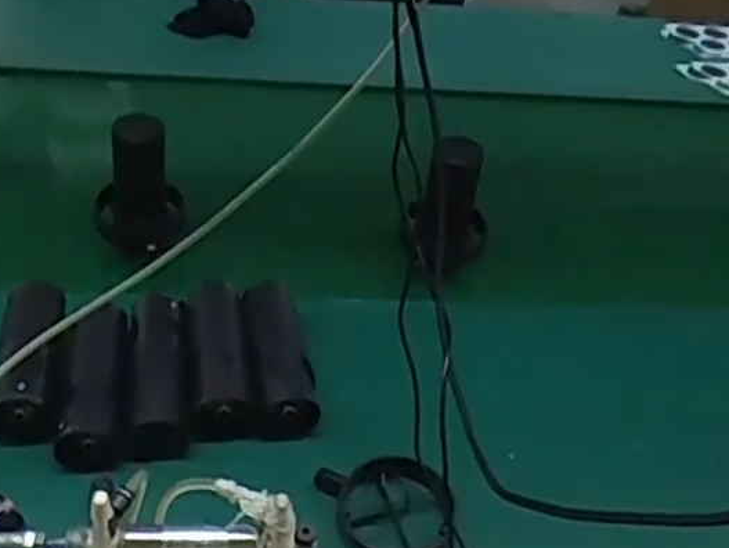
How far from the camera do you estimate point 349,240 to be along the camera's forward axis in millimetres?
1095

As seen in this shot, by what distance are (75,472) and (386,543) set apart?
0.894 feet

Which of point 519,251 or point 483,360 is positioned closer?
point 483,360

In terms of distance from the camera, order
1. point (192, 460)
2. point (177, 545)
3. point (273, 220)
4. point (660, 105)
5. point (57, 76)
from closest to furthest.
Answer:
point (177, 545)
point (192, 460)
point (273, 220)
point (660, 105)
point (57, 76)

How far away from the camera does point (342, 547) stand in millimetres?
711

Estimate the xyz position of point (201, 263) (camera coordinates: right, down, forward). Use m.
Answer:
(-0.215, -0.014, 1.137)

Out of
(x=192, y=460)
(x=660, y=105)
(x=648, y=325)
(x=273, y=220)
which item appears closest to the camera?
(x=192, y=460)

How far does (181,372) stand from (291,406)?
10.5 centimetres

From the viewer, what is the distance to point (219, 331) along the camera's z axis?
2.668ft

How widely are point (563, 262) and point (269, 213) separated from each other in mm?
394

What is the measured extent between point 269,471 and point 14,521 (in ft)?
0.771

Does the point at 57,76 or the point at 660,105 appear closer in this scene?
the point at 660,105

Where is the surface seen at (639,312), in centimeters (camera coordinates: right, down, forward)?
(30.7, 4.2, 97.4)

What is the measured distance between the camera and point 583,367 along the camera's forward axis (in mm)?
1011

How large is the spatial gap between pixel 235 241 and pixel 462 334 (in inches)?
12.68

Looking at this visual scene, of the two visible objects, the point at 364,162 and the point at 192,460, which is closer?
the point at 192,460

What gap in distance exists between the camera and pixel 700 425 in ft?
3.395

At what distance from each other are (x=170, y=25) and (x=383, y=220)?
28.77 inches

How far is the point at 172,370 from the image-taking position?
785 mm

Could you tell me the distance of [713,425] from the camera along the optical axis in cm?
103.4

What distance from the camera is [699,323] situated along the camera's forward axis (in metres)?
0.983

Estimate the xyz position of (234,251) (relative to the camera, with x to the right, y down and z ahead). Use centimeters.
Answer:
(-16.9, -3.0, 112.4)

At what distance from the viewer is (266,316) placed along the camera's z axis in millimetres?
841
